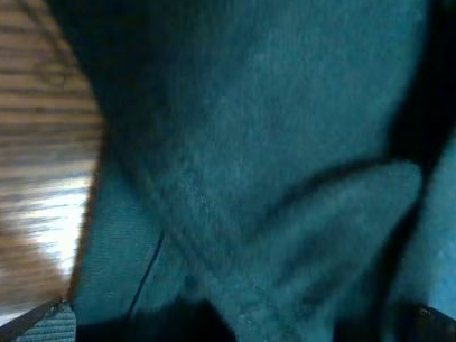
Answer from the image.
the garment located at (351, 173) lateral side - right
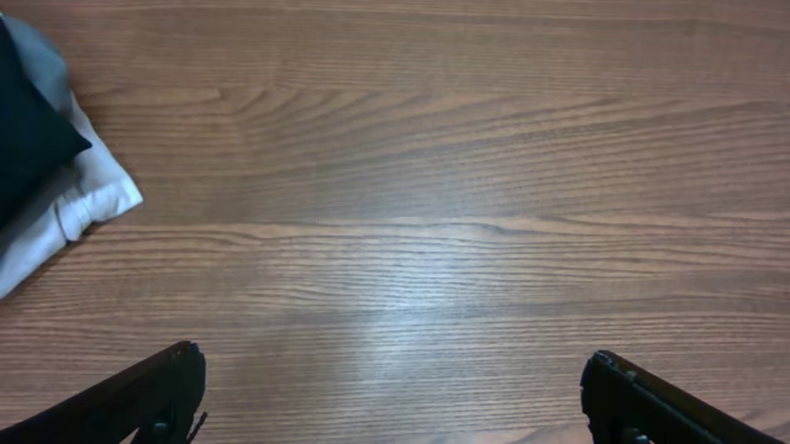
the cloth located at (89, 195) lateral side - left
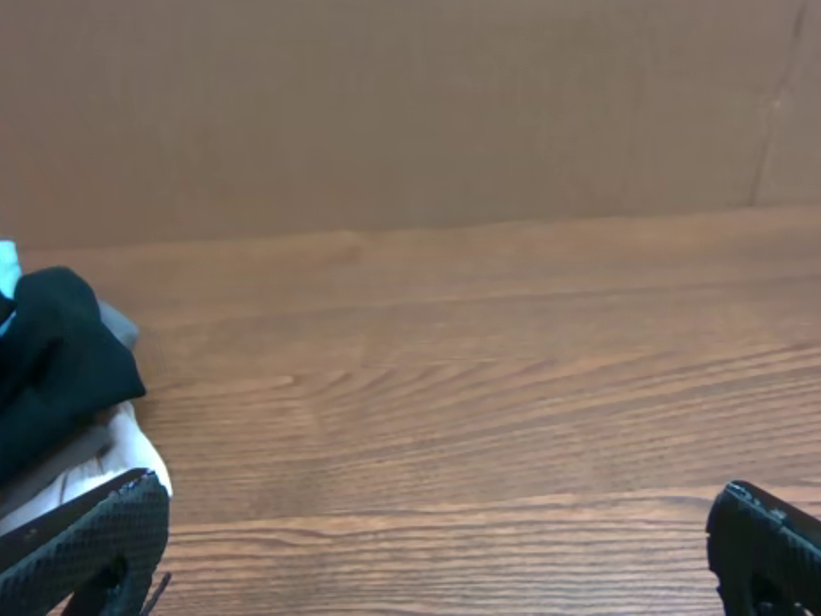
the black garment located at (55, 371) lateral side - left
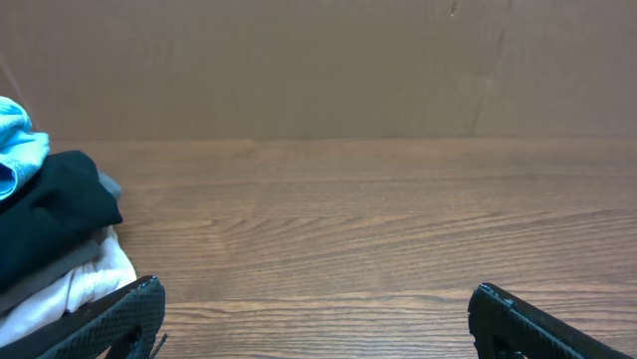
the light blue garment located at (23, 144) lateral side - left
